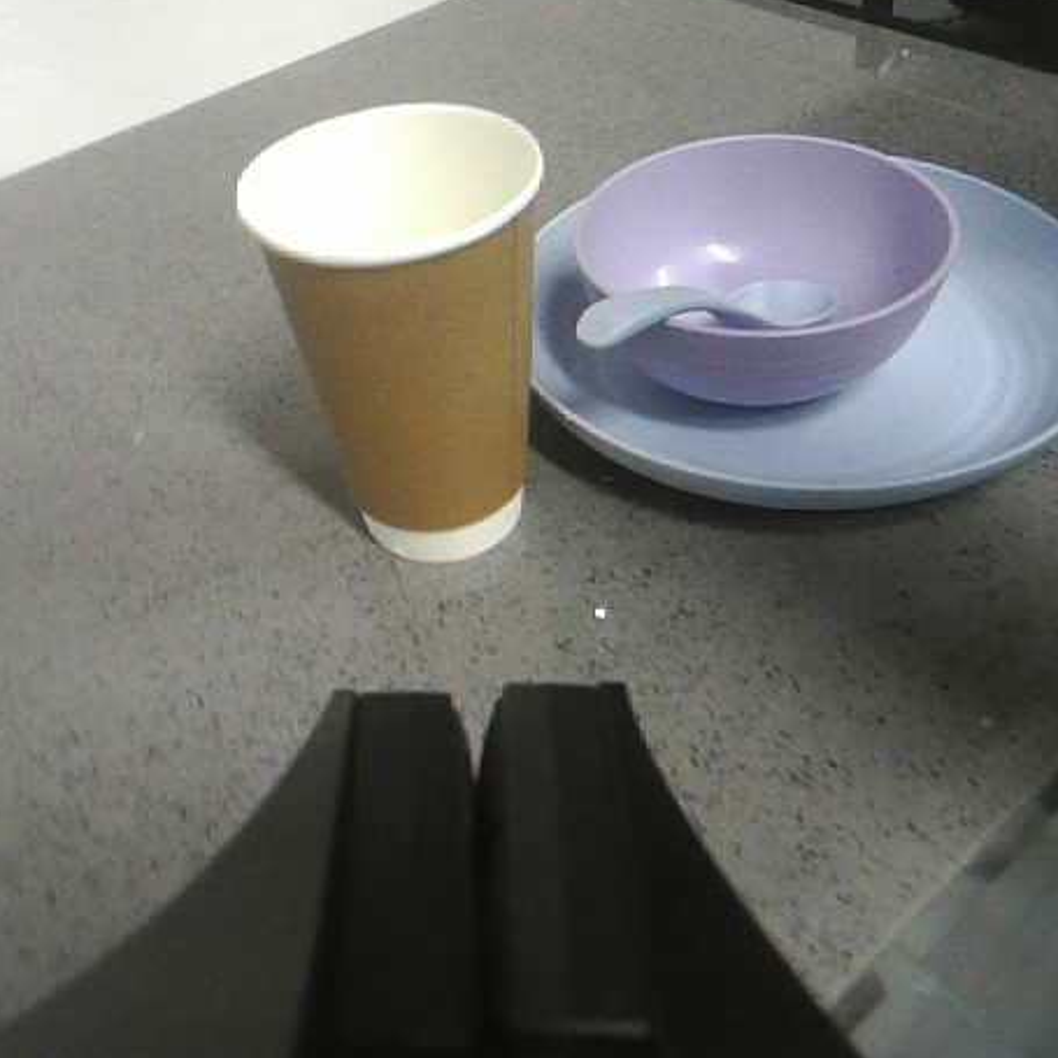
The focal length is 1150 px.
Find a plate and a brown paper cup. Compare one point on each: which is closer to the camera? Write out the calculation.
Plate: at (1017, 352), depth ≈ 43.3 cm
Brown paper cup: at (391, 212), depth ≈ 37.2 cm
Compare the depths: 37.2 < 43.3
Closer to the camera: brown paper cup
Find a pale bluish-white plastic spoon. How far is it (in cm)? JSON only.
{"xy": [784, 303], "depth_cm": 47.1}
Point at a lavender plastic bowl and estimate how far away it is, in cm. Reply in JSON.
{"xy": [721, 212], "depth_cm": 47.6}
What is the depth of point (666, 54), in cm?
68.2
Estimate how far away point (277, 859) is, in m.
0.084
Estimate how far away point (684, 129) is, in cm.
61.0
